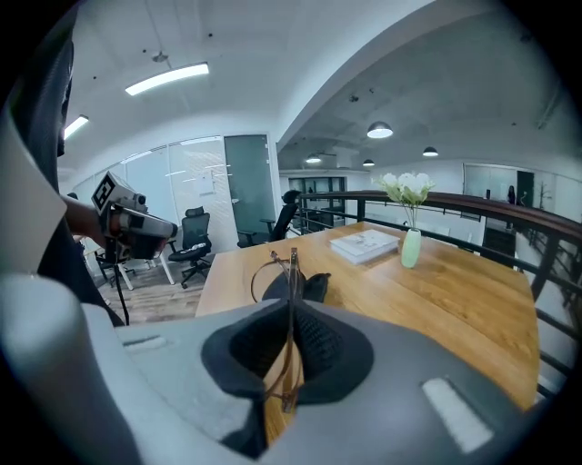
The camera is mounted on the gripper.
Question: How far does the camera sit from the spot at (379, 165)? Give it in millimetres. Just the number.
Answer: 5208

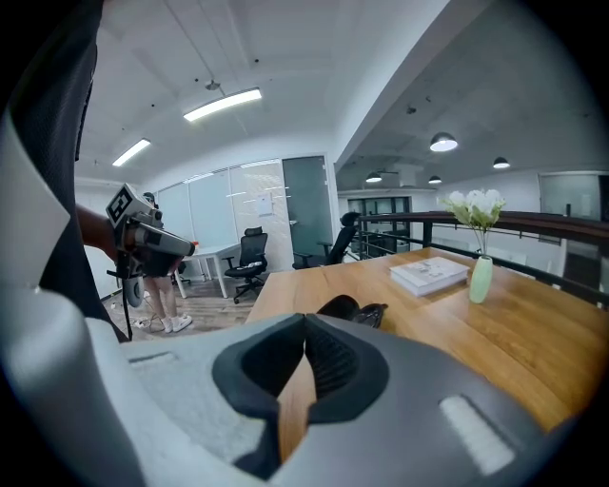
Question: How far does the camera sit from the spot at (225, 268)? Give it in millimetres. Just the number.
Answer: 2685

